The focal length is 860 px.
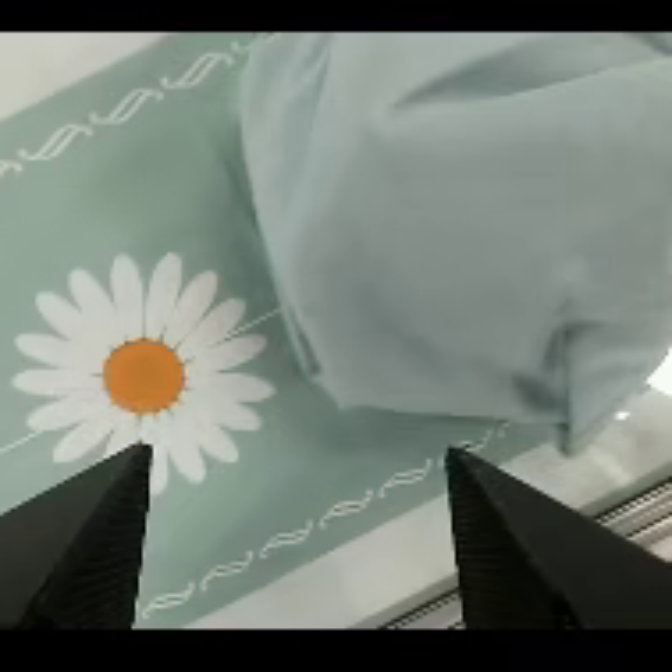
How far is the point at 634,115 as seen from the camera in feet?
1.39

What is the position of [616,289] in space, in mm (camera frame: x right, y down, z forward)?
(144, -24, 444)

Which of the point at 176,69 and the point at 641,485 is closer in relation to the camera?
the point at 176,69

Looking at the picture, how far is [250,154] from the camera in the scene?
39.2 cm

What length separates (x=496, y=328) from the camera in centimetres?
43.7

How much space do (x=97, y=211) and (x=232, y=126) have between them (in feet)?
0.24

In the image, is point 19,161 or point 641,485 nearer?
point 19,161

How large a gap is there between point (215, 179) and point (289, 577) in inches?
8.33

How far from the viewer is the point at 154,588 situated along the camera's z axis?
17.24 inches

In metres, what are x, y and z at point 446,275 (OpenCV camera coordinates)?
(0.054, -0.030, 0.425)

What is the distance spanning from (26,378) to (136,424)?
0.184ft

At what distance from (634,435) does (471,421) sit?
9.5cm

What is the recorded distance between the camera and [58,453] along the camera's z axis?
41.1cm

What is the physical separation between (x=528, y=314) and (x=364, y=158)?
11.7 centimetres

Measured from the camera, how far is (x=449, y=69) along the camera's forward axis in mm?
400

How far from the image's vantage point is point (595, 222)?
43.3 centimetres

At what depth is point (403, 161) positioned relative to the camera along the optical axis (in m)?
0.41

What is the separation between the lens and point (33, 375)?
1.308ft

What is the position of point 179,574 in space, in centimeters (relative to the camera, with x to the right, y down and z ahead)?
(-8.1, 12.4, 43.9)

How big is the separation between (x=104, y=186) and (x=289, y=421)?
14.4 centimetres
